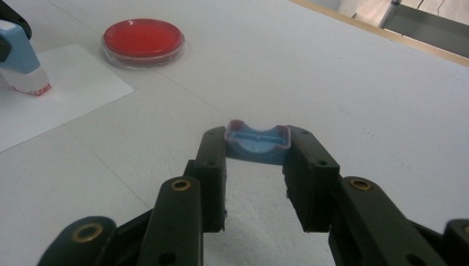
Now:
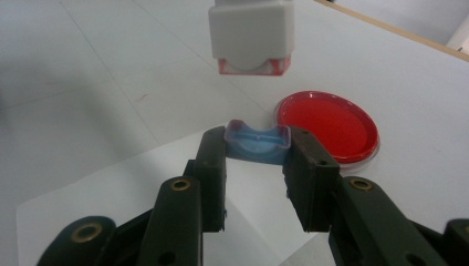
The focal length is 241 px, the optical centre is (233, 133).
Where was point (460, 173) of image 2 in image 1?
[242, 62]
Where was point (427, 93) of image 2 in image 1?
[247, 21]
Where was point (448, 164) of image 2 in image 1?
[237, 58]
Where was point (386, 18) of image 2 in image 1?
out of view
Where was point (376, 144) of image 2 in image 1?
[175, 44]
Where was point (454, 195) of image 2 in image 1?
[230, 72]
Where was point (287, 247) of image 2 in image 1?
[93, 106]
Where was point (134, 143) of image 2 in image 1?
out of view
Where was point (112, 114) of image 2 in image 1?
out of view
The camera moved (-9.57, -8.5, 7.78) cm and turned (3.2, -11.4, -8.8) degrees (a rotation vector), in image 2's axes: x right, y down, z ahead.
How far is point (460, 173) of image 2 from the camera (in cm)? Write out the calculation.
Match in image 1: (242, 62)
Lens distortion: small
Without the rotation = (242, 62) rotated by (-3.2, 11.4, 8.8) degrees = (300, 80)
Parallax in x = 300 - 460 = -160 px
Pixels from centre = 300 - 233 = 67 px
Depth = (focal length · move right - pixels from centre · move ahead) / parallax = (241 · (-9.57) - 67 · 7.78) / (-160) = (-2306.37 - 521.26) / (-160) = -2827.63 / (-160) = 17.7 cm
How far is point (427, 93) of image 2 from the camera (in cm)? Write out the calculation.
Match in image 1: (247, 21)
Lens distortion: small
Without the rotation = (247, 21) rotated by (-3.2, 11.4, 8.8) degrees = (312, 40)
Parallax in x = 312 - 427 = -115 px
Pixels from centre = 312 - 233 = 79 px
Depth = (focal length · move right - pixels from centre · move ahead) / parallax = (241 · (-9.57) - 79 · 7.78) / (-115) = (-2306.37 - 614.62) / (-115) = -2920.99 / (-115) = 25.4 cm
